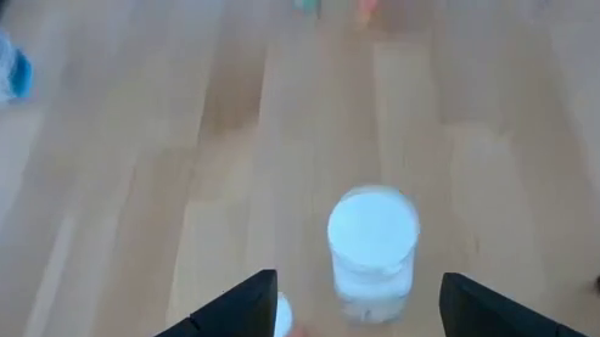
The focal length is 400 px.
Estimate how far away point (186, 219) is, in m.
0.28
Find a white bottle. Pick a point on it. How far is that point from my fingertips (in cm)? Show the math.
Where the fingertips would meet: at (361, 291), depth ≈ 11.0 cm
White bottle: at (374, 218), depth ≈ 17.0 cm
Ahead = object depth - fingertip depth = 17.0 - 11.0 = 6.0 cm
Right of the fingertips ≈ 1.1 cm
Down from the fingertips ≈ -2.1 cm
Straight-line distance = √(ahead² + right² + down²) = √(6.0² + 1.1² + (-2.1)²) = 6.5 cm
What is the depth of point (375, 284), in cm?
17.3
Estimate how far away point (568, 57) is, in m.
0.31
